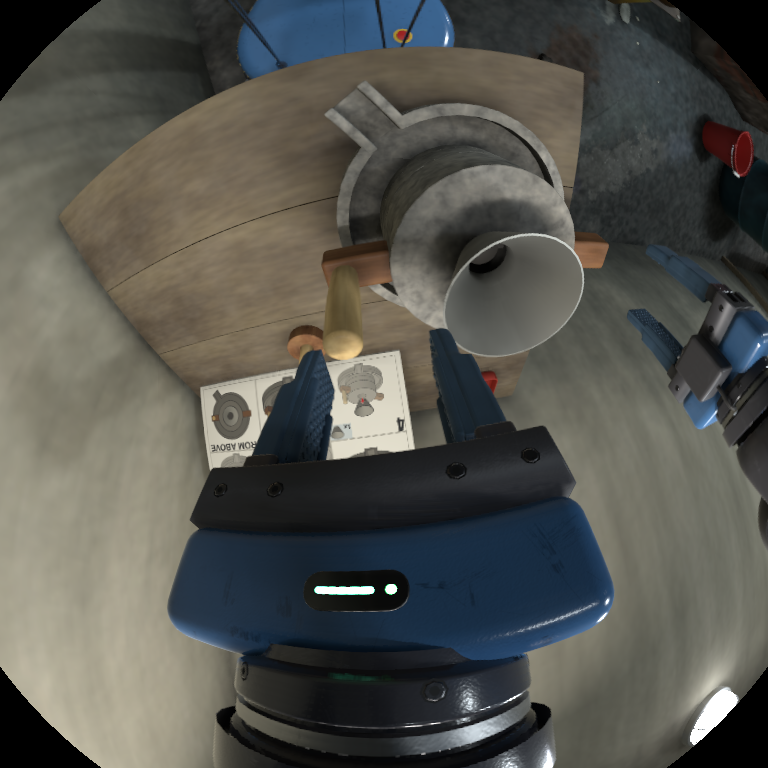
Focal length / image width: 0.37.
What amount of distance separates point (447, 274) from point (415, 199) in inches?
2.80

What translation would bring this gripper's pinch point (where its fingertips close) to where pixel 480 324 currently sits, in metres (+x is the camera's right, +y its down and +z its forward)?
(0.082, -0.037, 0.071)

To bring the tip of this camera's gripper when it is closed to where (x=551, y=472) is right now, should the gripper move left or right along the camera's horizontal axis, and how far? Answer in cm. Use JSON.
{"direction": "right", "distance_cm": 3.9}

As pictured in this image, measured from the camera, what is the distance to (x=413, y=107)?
195mm

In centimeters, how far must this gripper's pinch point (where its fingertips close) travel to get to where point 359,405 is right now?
34.3

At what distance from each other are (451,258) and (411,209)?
0.05 m

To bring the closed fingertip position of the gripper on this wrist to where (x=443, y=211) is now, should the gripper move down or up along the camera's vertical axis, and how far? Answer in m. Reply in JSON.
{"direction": "up", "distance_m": 0.111}

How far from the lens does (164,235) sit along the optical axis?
0.870ft

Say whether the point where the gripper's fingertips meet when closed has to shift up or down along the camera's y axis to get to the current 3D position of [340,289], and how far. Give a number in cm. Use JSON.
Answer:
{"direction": "up", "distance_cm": 5.5}

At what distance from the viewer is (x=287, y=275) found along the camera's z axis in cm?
35.6

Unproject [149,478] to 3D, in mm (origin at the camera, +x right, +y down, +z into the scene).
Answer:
(-418, 168, 373)

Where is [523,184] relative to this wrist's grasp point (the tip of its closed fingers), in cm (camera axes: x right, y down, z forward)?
(10.3, -13.2, 0.2)

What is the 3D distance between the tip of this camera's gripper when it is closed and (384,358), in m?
0.34

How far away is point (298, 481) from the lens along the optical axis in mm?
65

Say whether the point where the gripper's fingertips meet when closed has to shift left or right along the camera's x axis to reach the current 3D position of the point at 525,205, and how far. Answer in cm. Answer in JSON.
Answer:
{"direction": "right", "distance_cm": 10.9}

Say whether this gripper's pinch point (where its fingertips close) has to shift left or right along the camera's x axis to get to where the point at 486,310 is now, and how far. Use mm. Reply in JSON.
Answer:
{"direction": "right", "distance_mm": 89}

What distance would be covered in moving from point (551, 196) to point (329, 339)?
19.9 cm

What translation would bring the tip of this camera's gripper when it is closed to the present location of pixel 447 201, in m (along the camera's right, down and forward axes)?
(0.047, -0.116, 0.017)

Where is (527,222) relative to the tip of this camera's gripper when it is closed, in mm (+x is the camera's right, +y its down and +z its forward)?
(115, -115, 28)

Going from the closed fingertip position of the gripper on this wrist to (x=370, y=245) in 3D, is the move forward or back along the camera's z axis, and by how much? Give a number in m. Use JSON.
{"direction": "forward", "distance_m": 0.068}
